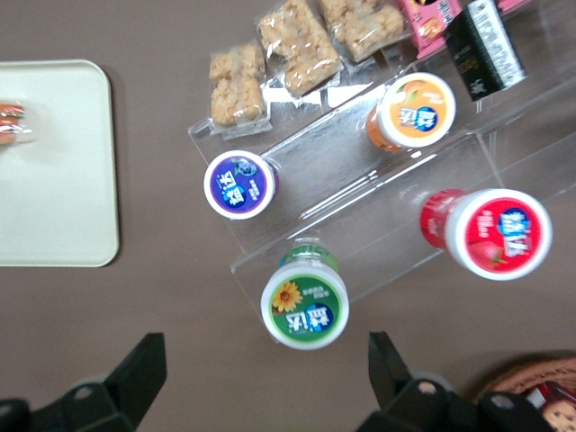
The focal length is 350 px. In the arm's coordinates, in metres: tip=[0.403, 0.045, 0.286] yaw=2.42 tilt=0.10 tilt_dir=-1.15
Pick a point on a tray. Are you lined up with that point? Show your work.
Tray: pixel (58, 218)
Where the gripper would land: (285, 293)
Error right in the image ≈ -0.335 m
Error up in the image ≈ 0.031 m
Image right, in the arm's axes = (cos(yaw), sin(yaw)) = (cos(2.42), sin(2.42)) = (-0.751, 0.661)
Image up, in the arm's axes = (-sin(yaw), cos(yaw)) = (-0.661, -0.751)
Move = error right * image right + error up * image up = -0.335 * (-0.751, 0.661) + 0.031 * (-0.661, -0.751) = (0.231, -0.245) m
Target = tip + move = (0.403, 0.045) + (0.231, -0.245) = (0.634, -0.200) m
Length of the move = sqrt(0.231^2 + (-0.245)^2) = 0.337 m
Lined up (within 0.02 m)? 0.337 >= 0.02, so no
